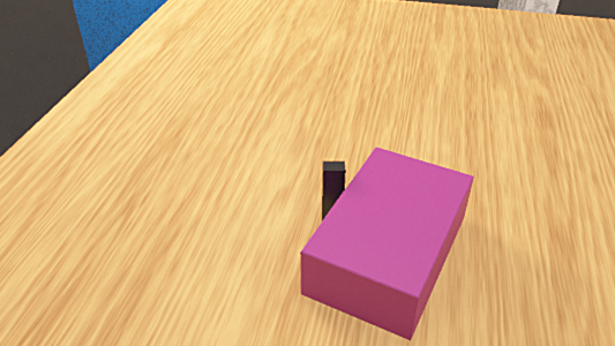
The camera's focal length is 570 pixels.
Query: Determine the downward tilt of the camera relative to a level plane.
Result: 39 degrees
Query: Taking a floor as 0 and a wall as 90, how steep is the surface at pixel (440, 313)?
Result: 0 degrees
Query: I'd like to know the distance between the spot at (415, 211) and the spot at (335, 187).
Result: 0.064 meters
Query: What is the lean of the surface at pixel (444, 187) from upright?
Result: 90 degrees
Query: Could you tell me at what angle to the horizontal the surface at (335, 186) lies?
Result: 90 degrees
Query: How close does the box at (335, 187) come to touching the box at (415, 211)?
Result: 0.004 meters
